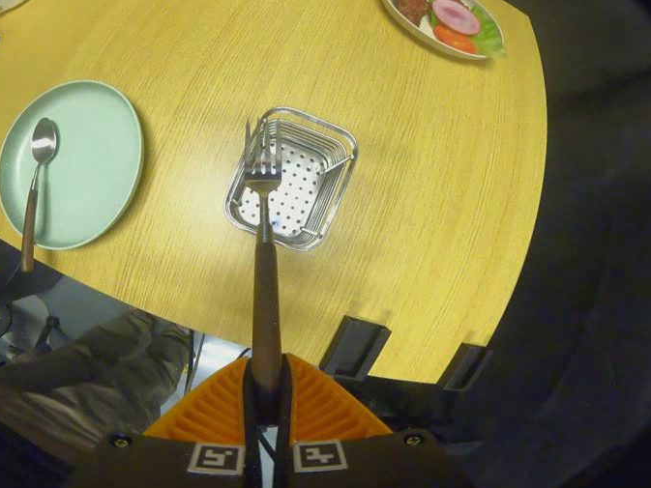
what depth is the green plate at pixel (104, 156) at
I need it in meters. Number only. 0.266
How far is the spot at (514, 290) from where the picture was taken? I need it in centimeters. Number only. 38.1
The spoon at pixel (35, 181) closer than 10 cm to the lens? No.
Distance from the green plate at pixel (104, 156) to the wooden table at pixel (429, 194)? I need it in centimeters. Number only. 35.8
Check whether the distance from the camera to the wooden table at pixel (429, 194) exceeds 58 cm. No.
